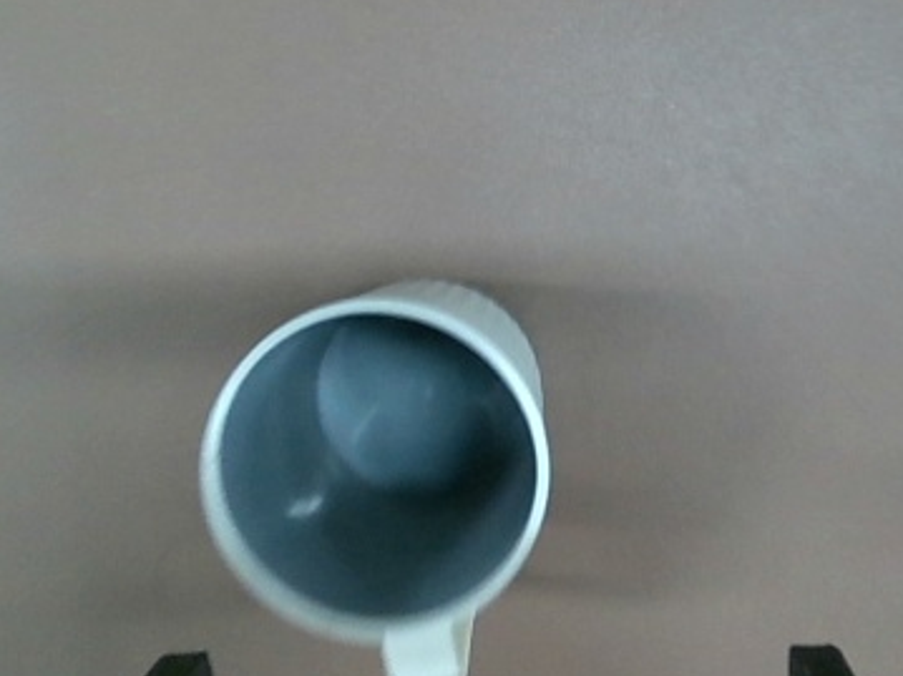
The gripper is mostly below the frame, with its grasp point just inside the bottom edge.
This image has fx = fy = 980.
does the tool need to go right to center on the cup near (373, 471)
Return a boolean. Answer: False
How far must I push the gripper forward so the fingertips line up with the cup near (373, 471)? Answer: 0.17 meters
